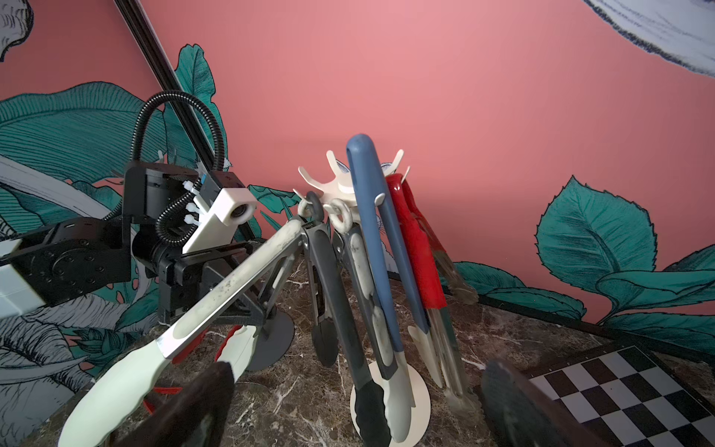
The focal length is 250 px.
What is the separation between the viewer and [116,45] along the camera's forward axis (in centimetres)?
59.2

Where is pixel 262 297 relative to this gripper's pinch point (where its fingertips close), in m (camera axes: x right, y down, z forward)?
(-0.091, 0.012, 0.152)

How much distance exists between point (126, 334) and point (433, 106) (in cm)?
93.3

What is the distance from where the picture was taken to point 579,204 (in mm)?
404

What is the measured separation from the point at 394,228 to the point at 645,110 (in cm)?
39.6

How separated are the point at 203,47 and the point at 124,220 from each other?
0.525m

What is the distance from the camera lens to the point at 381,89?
17.99 inches

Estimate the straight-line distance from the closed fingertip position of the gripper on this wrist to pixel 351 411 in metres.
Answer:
0.426

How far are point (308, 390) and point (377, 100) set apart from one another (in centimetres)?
53.3

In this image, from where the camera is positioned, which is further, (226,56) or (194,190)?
(226,56)

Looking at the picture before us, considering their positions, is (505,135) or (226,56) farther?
(226,56)

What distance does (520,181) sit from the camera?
1.404 ft

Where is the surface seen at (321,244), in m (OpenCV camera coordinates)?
(-0.025, 0.010, 0.192)

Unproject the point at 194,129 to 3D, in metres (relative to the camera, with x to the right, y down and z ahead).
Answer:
(-0.478, -0.279, 0.750)

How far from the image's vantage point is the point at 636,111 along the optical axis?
318 millimetres

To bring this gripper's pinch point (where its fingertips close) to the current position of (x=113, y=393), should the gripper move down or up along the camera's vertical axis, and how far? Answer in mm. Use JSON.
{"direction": "down", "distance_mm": 55}

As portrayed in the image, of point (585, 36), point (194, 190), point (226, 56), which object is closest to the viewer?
point (194, 190)

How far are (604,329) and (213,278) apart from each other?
677 millimetres

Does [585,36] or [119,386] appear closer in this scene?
[119,386]

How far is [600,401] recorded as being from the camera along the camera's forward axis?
365 mm

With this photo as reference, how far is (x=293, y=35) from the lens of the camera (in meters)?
0.478

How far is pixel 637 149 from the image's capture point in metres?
0.337

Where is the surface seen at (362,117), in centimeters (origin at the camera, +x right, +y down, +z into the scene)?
(1.7, -21.0, 50.3)

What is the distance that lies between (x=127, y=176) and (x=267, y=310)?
0.650 feet

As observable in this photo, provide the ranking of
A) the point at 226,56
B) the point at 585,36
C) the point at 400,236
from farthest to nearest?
the point at 226,56
the point at 585,36
the point at 400,236

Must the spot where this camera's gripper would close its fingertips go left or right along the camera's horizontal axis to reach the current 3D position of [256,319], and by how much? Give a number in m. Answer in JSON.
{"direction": "left", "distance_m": 0.096}

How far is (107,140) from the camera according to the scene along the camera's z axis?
60.0 cm
